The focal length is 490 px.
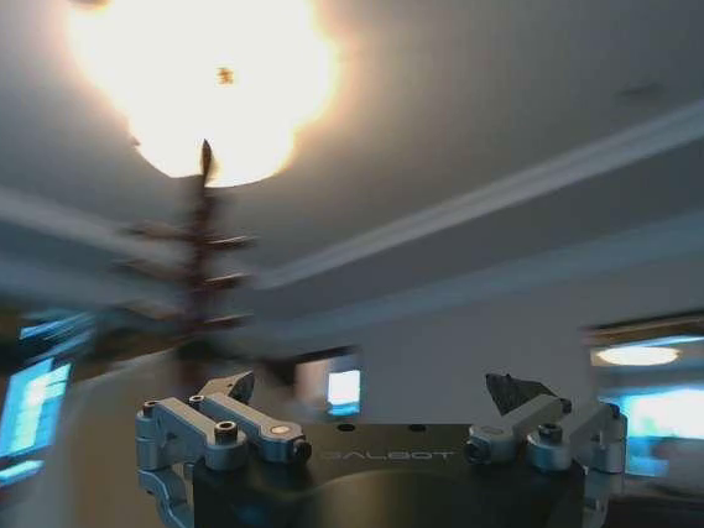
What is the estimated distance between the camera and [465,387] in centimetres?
355.5

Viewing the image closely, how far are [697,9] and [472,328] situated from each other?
2402mm

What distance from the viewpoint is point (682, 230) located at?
287.1cm

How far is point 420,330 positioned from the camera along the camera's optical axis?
3969 mm

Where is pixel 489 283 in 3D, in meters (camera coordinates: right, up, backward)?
(1.026, -0.149, -3.631)

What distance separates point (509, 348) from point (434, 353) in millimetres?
619

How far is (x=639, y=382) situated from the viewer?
9.247 feet

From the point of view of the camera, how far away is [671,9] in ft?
5.565

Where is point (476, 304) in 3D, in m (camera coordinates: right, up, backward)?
(0.942, -0.309, -3.661)

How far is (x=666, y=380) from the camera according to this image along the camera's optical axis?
8.987 feet

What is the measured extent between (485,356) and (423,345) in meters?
0.558

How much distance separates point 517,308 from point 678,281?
0.982 metres

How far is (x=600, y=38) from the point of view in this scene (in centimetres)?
180.7

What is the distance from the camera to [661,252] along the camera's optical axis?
9.606 ft

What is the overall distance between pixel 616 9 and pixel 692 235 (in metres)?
1.724

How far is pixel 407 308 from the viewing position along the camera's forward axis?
410.4 cm

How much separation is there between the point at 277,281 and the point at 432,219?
149.0 centimetres

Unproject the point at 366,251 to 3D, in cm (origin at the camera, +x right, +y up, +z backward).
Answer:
(10.2, 8.5, -334.6)
